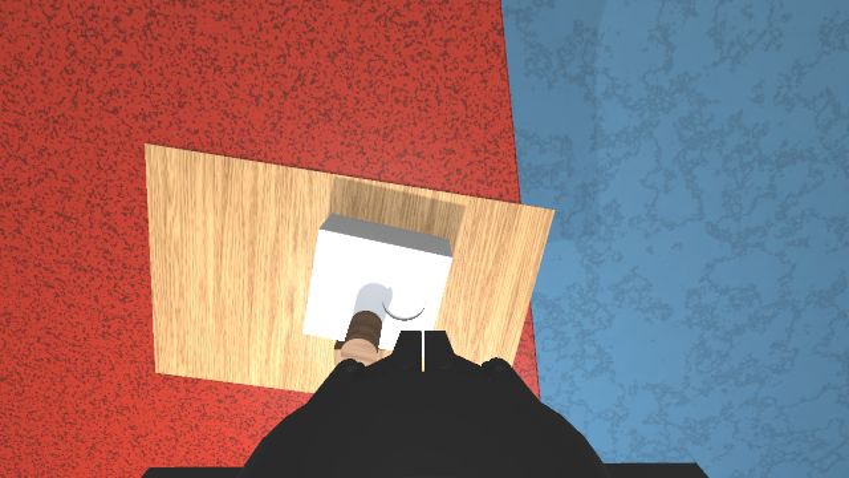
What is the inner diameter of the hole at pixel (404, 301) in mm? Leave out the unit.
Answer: 40
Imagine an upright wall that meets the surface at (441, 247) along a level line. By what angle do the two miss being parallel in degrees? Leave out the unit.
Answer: 0
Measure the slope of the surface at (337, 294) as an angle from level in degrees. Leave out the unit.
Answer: 0
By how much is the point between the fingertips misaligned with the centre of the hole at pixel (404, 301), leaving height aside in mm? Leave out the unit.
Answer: 94
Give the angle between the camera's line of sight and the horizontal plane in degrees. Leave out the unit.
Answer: 72
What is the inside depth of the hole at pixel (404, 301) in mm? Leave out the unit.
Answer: 5
